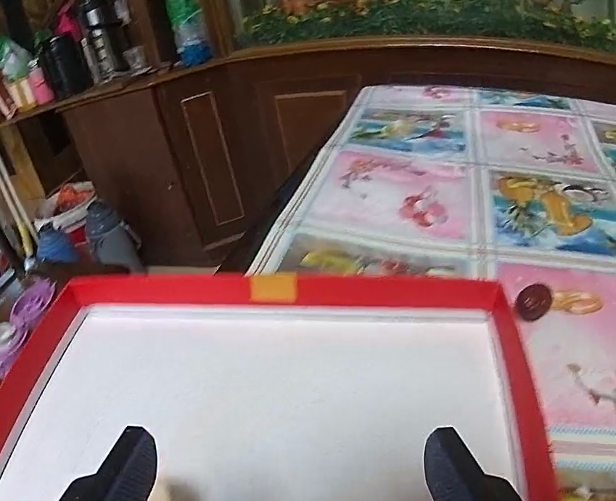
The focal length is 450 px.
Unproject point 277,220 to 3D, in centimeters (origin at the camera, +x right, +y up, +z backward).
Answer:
(-2.3, 2.3, -34.3)

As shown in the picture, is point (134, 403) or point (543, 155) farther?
point (543, 155)

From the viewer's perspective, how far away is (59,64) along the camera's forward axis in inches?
51.00

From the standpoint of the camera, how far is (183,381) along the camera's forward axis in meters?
0.220

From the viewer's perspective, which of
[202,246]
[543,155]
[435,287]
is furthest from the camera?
[202,246]

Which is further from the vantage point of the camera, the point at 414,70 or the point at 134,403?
the point at 414,70

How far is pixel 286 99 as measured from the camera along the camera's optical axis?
136.5 cm

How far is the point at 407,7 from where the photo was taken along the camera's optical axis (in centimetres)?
117.2

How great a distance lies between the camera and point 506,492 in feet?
0.238

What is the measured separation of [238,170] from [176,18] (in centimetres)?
57.3

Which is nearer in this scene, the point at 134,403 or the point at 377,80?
the point at 134,403

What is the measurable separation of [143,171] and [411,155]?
4.126 feet

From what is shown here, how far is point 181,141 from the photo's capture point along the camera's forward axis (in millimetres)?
1410

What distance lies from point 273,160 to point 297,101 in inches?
9.36

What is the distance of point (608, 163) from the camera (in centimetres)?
40.2

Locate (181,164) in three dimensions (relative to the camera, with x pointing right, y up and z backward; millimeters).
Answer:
(-418, 296, -1446)

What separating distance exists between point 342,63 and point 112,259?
3.360 feet

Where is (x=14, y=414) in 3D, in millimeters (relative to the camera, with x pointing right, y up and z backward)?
(-161, -85, -194)

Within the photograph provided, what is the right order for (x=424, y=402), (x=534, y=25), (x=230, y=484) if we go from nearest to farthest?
(x=230, y=484) → (x=424, y=402) → (x=534, y=25)

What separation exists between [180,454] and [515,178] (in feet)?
1.187

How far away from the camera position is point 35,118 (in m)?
1.667

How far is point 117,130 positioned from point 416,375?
4.771 feet

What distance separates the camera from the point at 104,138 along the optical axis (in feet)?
4.685
